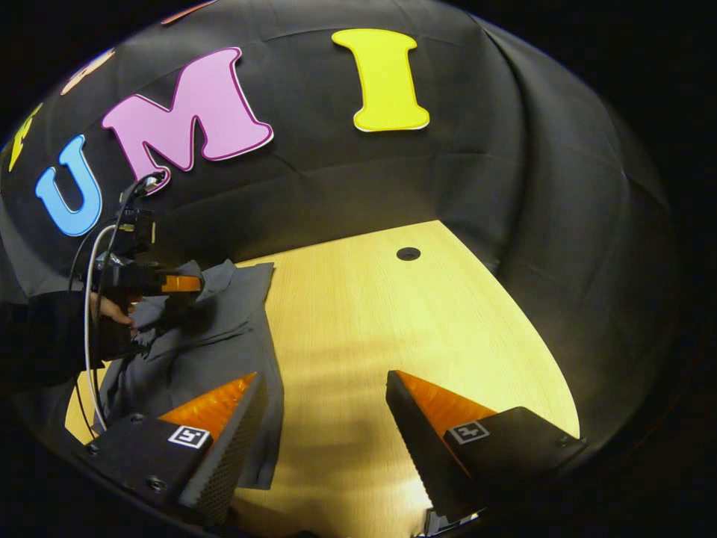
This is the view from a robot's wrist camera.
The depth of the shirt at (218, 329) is 400 millimeters.
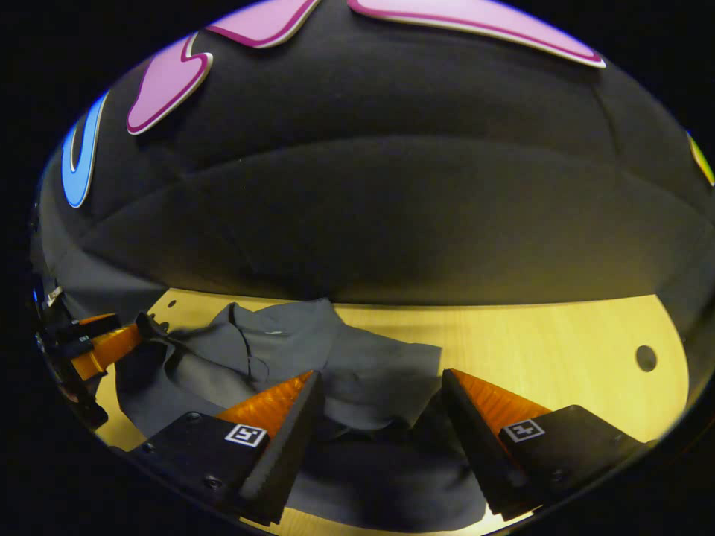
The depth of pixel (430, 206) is 164 millimeters.
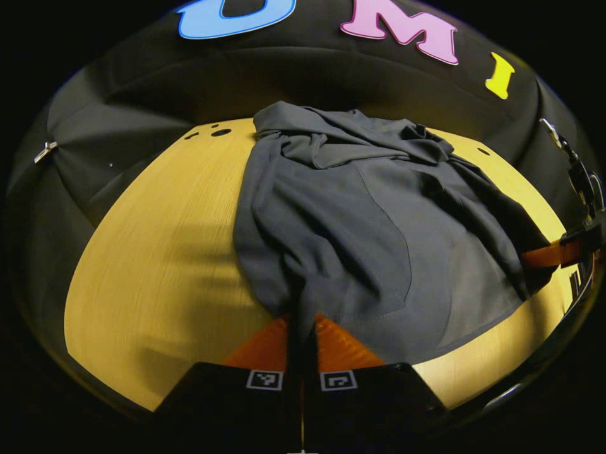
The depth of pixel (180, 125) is 500 millimeters.
